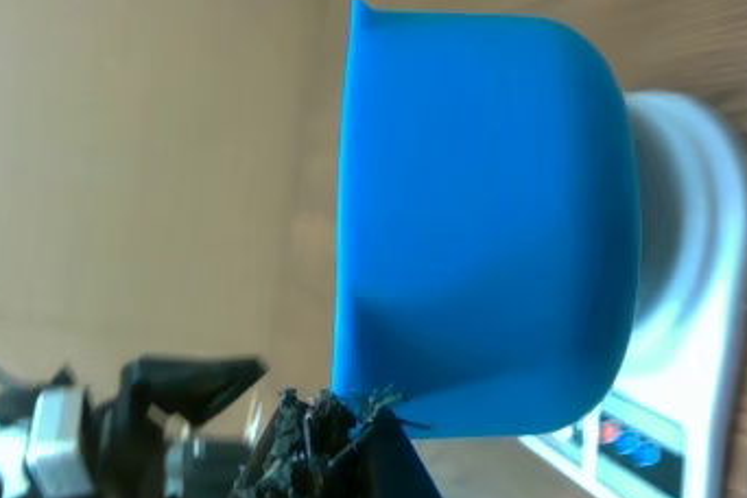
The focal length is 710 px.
1. From the wrist camera, does the scale at x=645, y=448 show up left or right of the gripper?
(A) left
(B) right
B
2. How much more forward travel do the fingers need to be level with the scale at x=645, y=448?
(A) 347mm
(B) 193mm
B
3. What's the gripper-frame vertical offset between the gripper's line and the scale at x=645, y=448?
(A) down: 196mm
(B) up: 196mm
A
